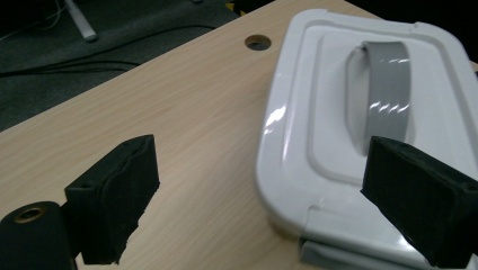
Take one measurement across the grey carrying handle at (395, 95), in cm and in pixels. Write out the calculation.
True size ≈ 3.2 cm
Edge pixels: (369, 96), (410, 95)
Size in the image = sqrt((410 - 369)^2 + (96 - 95)^2) = 41 px
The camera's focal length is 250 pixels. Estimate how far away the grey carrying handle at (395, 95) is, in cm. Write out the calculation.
Distance from the camera = focal length * true size / size in the image = 250 * 3.2 / 41 = 19.5 cm
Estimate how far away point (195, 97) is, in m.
0.376
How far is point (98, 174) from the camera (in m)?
0.065
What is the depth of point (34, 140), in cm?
33.2
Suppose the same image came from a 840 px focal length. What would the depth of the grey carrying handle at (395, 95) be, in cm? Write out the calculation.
Distance from the camera = focal length * true size / size in the image = 840 * 3.2 / 41 = 65.6 cm
